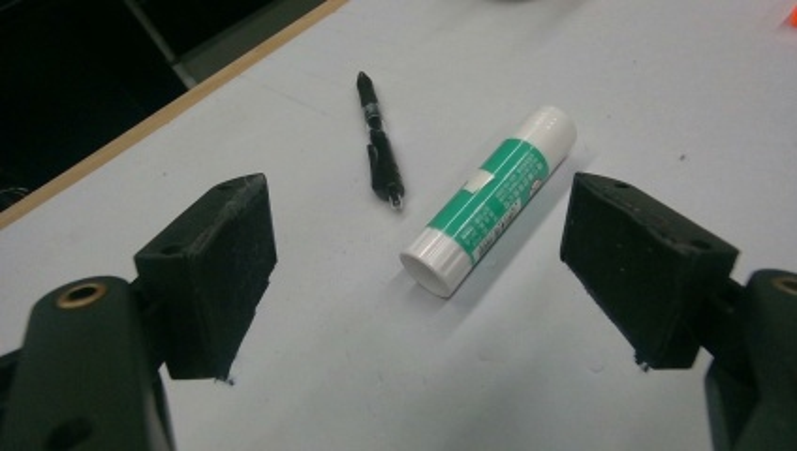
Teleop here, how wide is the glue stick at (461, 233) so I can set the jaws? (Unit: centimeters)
I'd put it at 2.4 cm.
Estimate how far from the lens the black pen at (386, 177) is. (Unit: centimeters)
Depth: 21.3 cm.
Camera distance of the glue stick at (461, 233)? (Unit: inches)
Roughly 6.1 in from the viewpoint.
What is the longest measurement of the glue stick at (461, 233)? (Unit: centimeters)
9.9 cm end to end.
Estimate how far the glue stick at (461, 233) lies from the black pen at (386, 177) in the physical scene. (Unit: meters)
0.070 m or so.
